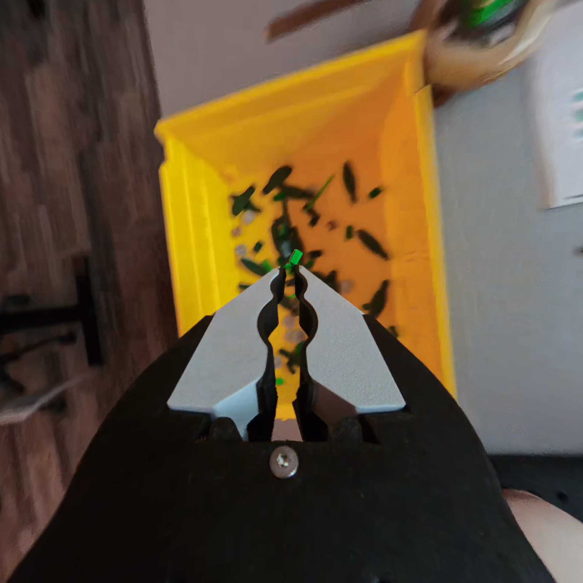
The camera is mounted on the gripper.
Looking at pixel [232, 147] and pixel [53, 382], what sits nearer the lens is pixel [232, 147].
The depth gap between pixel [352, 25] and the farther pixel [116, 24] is 35.5 inches.
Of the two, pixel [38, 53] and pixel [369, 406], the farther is pixel [38, 53].
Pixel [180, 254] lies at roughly 8.9 inches from the camera.
